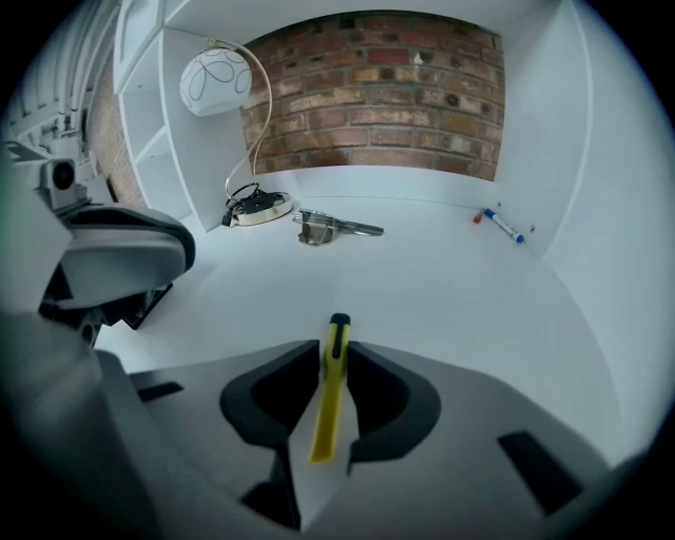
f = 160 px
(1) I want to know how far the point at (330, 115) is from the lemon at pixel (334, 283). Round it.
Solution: This photo doesn't show any lemon.
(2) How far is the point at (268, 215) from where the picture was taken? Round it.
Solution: 12 inches
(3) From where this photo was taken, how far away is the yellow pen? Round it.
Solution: 4 inches
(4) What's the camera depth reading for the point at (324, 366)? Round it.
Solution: 4 inches
